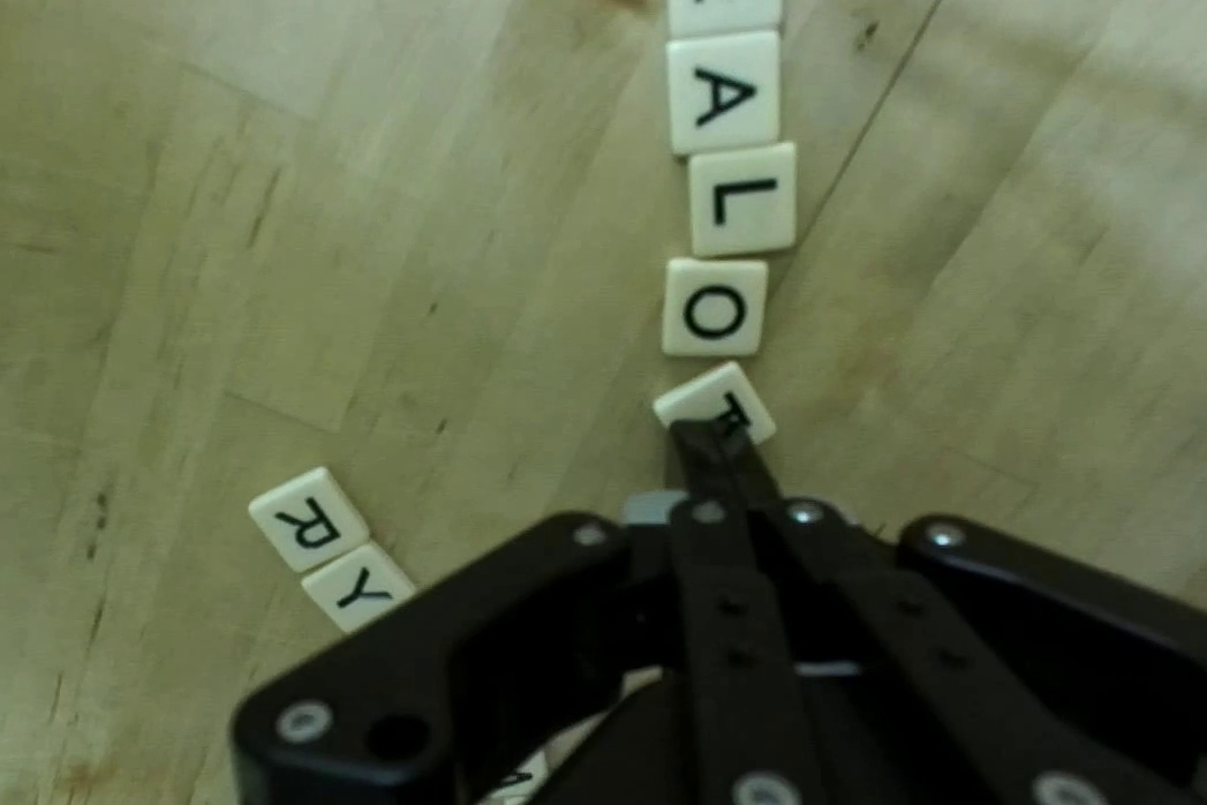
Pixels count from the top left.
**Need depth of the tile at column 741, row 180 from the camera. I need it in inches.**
6.0

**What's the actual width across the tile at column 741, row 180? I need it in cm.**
1.9

